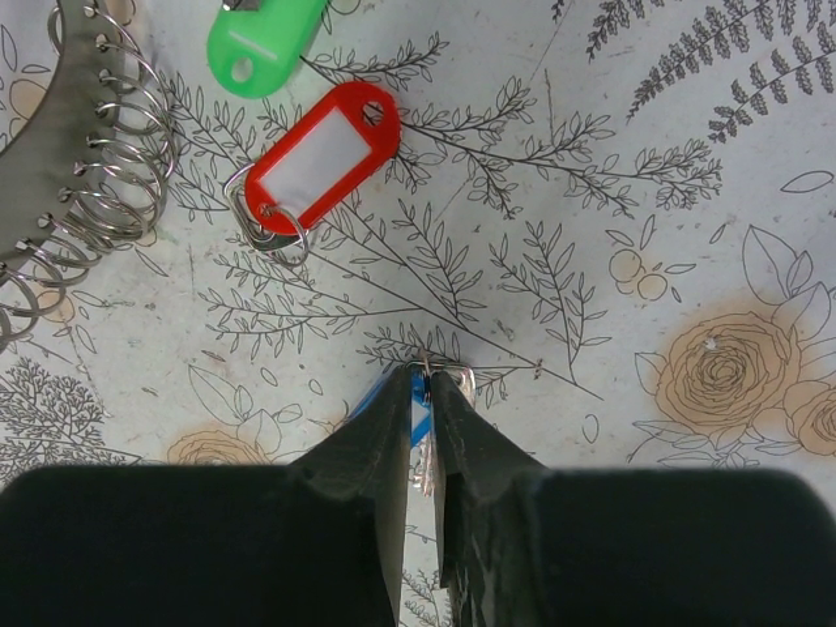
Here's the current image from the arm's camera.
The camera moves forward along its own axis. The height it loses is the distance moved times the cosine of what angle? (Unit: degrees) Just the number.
22
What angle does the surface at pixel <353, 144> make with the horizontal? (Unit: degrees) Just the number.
3
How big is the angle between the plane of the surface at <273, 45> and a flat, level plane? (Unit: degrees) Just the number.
5
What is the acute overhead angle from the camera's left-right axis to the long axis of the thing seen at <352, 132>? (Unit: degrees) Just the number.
40
